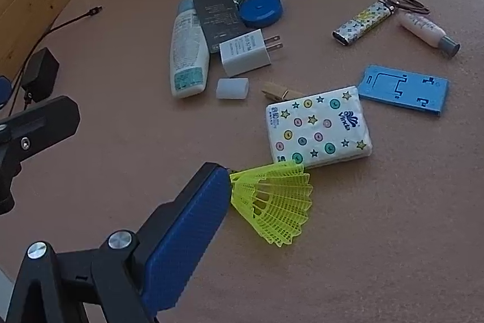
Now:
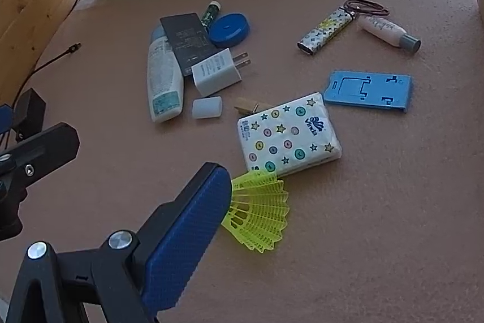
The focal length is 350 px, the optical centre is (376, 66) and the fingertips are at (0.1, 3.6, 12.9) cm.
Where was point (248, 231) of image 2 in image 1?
[266, 222]
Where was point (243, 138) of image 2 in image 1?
[272, 125]
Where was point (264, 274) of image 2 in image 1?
[279, 268]
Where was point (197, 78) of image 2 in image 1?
[224, 57]
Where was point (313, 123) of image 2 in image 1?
[347, 117]
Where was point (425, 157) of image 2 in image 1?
[456, 164]
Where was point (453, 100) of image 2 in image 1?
out of view
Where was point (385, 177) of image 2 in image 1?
[414, 181]
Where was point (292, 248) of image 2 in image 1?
[311, 244]
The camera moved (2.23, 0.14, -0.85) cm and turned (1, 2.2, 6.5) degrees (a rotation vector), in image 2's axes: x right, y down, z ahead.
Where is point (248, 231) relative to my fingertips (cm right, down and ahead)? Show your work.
In image 1: (266, 222)
Lens distortion: too large to triangulate
Depth ≈ 23.4 cm
Right of the camera ≈ -9.8 cm
Down from the camera ≈ 12.7 cm
From the fingertips = (right, down, depth) - fingertips = (-9.8, 12.7, 23.4) - (0.1, 3.6, 12.9) = (-9.9, 9.1, 10.5) cm
Is that point where the fingertips would close? no
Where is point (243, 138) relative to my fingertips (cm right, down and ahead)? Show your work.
In image 1: (272, 125)
Lens distortion: too large to triangulate
Depth ≈ 26.2 cm
Right of the camera ≈ -10.6 cm
Down from the camera ≈ 5.8 cm
From the fingertips = (right, down, depth) - fingertips = (-10.6, 5.8, 26.2) - (0.1, 3.6, 12.9) = (-10.7, 2.2, 13.3) cm
Is that point where the fingertips would close? no
